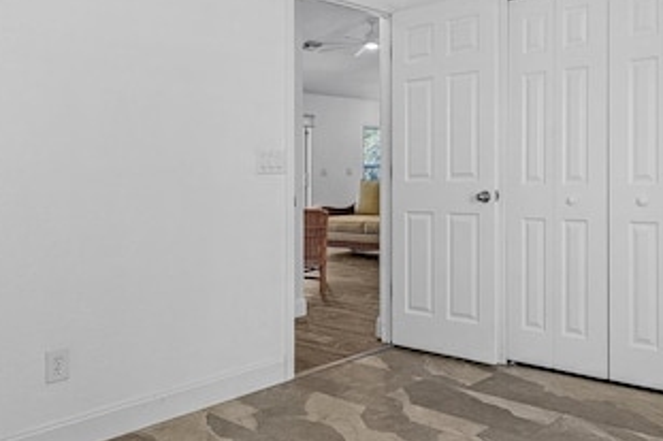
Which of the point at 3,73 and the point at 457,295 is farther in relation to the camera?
the point at 457,295

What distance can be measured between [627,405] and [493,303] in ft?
3.05

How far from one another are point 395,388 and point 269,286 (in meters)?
0.83

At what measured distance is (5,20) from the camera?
2659 millimetres

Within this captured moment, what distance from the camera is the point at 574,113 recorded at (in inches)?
128

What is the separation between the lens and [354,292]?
6.03m

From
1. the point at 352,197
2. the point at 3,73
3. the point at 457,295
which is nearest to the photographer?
the point at 3,73

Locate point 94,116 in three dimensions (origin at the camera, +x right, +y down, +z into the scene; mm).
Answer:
(-965, -450, 2903)

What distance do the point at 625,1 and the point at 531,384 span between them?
2.01m

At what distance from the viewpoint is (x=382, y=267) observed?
14.1 feet

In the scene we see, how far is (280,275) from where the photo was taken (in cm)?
353

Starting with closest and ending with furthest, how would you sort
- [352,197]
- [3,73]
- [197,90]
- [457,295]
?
1. [3,73]
2. [197,90]
3. [457,295]
4. [352,197]

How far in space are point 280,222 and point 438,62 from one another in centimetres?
134

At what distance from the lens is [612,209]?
3.13 meters

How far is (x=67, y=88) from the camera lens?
2825mm

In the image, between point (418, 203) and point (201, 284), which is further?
point (418, 203)

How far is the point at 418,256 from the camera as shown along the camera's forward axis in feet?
13.2

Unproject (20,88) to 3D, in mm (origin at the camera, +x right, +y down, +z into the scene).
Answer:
(-1173, -524, 2715)

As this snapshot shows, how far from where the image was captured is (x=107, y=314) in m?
3.00

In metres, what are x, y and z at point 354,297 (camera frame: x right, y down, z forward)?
(0.24, 0.66, 5.83)

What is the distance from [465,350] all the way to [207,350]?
1.42m

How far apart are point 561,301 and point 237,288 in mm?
1681

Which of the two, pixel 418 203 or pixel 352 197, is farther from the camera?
pixel 352 197
